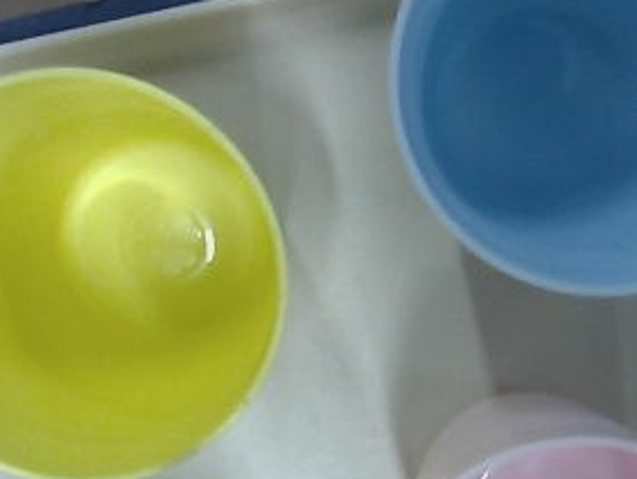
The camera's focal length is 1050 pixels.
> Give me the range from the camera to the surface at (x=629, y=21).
In this image, the depth of the surface at (x=629, y=21) is roughly 23.9 cm.
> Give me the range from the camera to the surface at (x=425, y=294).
In this image, the depth of the surface at (x=425, y=294) is roughly 26.5 cm.
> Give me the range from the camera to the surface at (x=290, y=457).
In this image, the depth of the surface at (x=290, y=457) is roughly 27.2 cm.
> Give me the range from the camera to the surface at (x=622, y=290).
In this image, the depth of the surface at (x=622, y=290) is roughly 18.2 cm.
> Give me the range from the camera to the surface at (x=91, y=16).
In this image, the depth of the surface at (x=91, y=16) is roughly 26.7 cm.
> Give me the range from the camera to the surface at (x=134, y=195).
In this image, the depth of the surface at (x=134, y=195) is roughly 26.2 cm.
